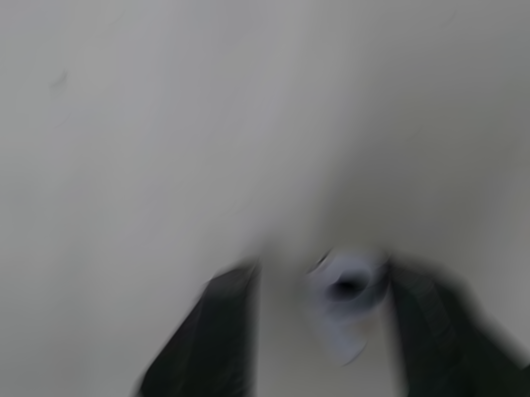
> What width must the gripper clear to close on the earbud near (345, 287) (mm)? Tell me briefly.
About 16 mm.
